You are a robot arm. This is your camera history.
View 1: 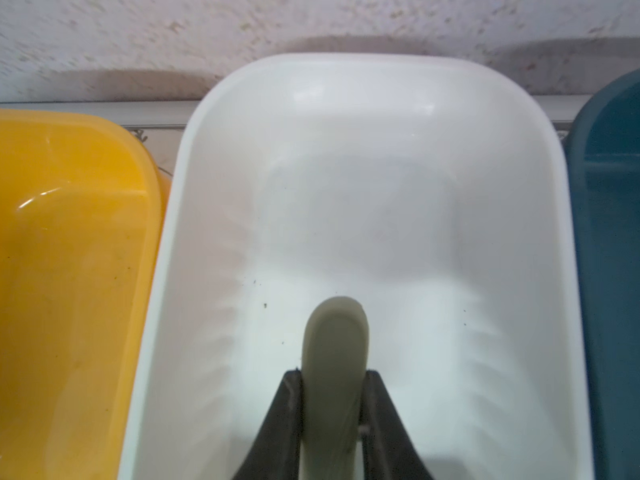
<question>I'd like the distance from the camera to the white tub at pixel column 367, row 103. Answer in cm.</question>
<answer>14.7 cm.</answer>
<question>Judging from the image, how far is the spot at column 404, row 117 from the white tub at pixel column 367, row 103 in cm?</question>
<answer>2.3 cm.</answer>
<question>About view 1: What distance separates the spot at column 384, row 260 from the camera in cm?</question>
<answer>16.8 cm.</answer>
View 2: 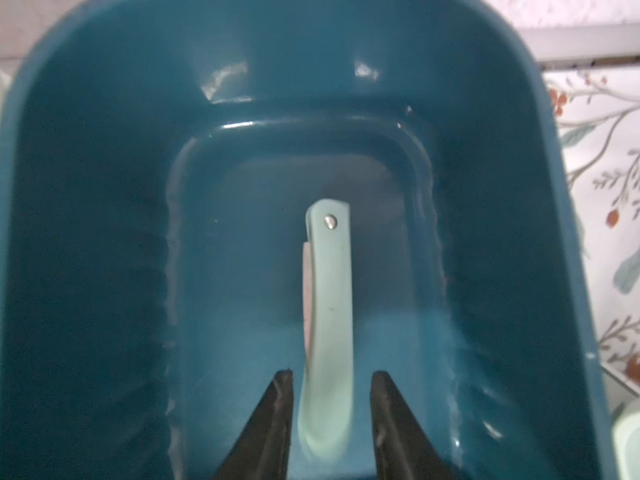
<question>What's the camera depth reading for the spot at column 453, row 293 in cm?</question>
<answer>13.1 cm.</answer>
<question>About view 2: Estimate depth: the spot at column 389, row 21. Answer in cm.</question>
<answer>9.5 cm.</answer>
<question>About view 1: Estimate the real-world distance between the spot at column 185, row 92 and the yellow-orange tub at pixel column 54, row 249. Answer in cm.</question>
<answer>14.3 cm.</answer>
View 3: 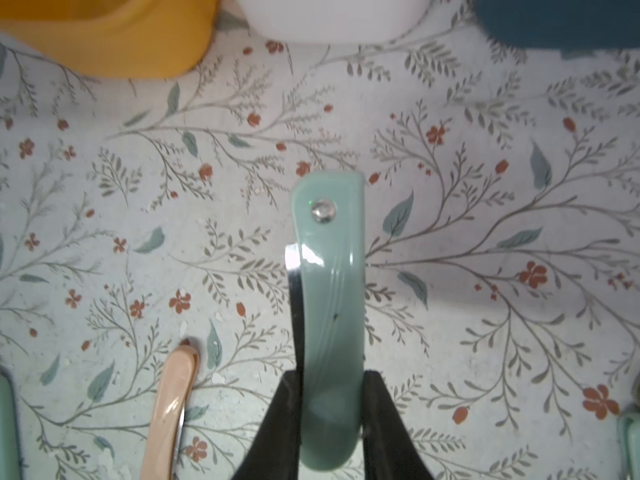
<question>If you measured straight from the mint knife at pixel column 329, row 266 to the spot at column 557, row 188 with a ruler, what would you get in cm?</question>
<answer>17.4 cm.</answer>
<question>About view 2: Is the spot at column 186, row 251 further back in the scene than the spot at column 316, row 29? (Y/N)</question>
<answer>Y.</answer>
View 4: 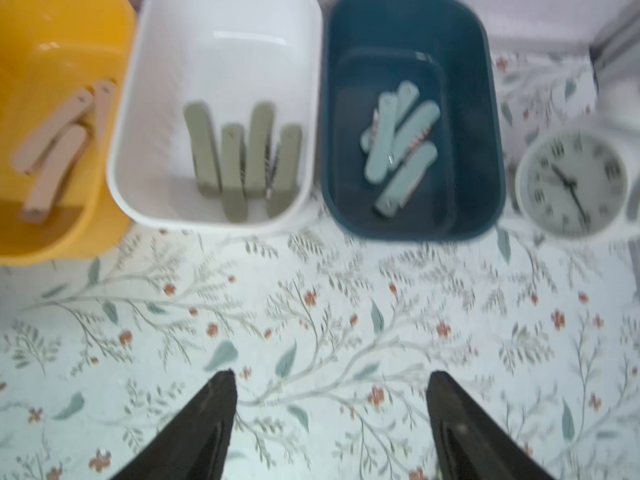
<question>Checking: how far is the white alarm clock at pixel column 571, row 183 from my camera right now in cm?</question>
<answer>23.9 cm.</answer>
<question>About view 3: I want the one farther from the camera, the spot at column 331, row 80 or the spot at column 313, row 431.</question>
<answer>The spot at column 331, row 80.</answer>
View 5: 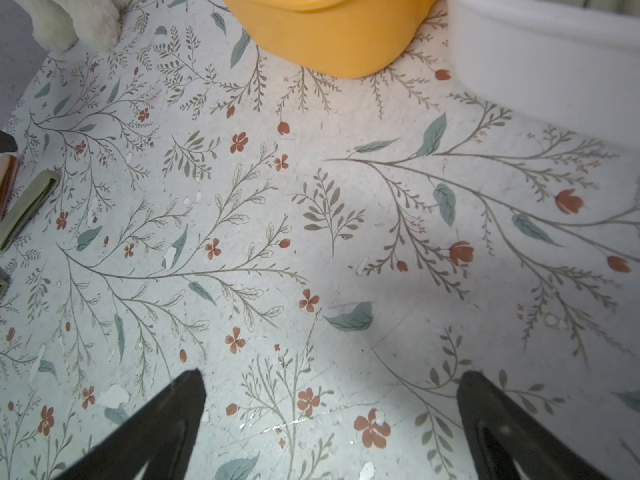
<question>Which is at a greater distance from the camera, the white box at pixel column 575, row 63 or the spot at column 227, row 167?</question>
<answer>The spot at column 227, row 167.</answer>
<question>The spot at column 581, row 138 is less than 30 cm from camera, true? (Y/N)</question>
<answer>Y.</answer>
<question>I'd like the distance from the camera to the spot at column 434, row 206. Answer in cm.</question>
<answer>14.8 cm.</answer>
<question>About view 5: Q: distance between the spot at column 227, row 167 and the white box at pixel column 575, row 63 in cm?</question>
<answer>20.4 cm.</answer>
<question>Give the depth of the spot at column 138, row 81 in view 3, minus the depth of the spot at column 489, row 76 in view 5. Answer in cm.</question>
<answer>10.9 cm.</answer>
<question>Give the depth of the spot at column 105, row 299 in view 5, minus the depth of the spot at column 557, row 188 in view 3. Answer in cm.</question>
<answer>6.1 cm.</answer>
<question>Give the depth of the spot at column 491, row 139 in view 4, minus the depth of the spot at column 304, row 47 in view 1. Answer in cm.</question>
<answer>6.0 cm.</answer>
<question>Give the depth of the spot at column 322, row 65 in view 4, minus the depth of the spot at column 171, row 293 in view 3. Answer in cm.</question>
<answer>3.5 cm.</answer>
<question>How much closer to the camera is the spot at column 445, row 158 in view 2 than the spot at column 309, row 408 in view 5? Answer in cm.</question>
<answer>2.1 cm.</answer>
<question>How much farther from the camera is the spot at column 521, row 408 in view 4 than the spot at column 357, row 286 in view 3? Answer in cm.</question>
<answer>16.7 cm.</answer>
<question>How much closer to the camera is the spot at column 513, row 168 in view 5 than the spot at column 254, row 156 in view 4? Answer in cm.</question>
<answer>15.1 cm.</answer>
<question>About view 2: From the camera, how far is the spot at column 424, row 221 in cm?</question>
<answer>13.9 cm.</answer>
